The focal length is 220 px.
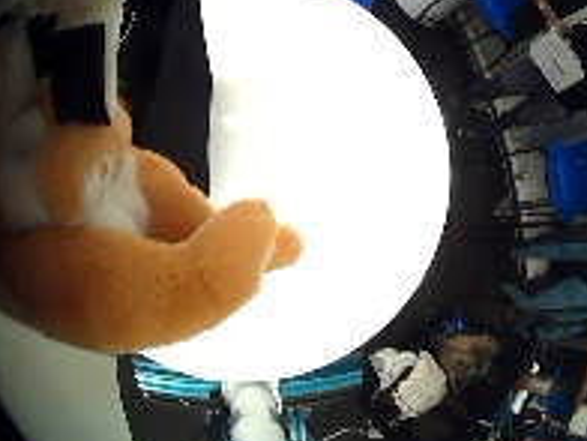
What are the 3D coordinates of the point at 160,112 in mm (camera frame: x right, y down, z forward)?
(-132, -95, 187)

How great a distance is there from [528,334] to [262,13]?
2049mm

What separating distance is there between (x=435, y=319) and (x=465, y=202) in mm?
950

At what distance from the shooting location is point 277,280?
0.465 metres

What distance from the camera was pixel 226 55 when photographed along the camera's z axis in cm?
45.0

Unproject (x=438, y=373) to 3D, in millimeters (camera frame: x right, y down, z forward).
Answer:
(782, 946, 996)

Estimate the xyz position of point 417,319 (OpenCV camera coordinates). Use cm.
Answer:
(80.1, 70.3, 130.7)

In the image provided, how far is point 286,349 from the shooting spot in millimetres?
464

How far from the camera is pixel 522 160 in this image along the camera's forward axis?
1.477 m

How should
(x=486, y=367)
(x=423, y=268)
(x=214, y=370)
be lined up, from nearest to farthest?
(x=214, y=370), (x=423, y=268), (x=486, y=367)

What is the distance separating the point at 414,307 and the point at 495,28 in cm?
192.4

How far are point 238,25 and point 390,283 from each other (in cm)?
76.2

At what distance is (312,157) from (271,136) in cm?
10.2

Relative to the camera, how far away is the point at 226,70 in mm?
452

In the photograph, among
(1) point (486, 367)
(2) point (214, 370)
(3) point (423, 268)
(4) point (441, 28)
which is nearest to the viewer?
(2) point (214, 370)

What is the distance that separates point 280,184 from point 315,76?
0.287 metres

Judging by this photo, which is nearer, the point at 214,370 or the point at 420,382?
the point at 214,370

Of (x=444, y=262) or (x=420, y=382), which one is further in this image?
(x=444, y=262)

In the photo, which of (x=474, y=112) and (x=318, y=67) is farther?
(x=474, y=112)

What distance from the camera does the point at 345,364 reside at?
559mm

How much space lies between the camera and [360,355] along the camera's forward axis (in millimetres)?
559

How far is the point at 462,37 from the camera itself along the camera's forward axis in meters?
1.553

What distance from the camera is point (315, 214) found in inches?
18.77
